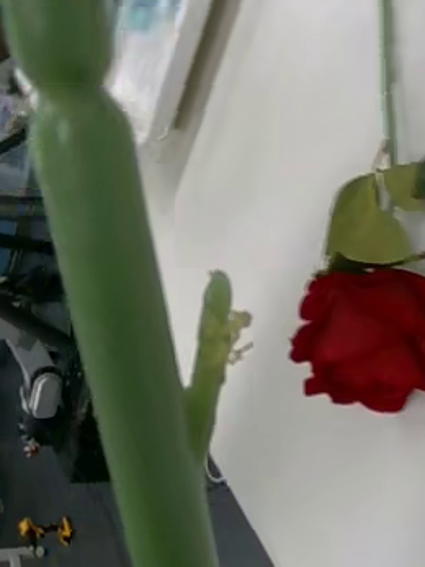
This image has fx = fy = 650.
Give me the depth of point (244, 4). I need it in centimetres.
I'd estimate 56.9 cm.

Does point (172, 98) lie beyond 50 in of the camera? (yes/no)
No

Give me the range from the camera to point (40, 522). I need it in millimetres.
Approximately 3351 mm.

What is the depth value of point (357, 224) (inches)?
Somewhere near 13.2 in.

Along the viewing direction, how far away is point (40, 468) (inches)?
It's about 136.7 in away.

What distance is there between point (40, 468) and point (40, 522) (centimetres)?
Around 28.3 cm.

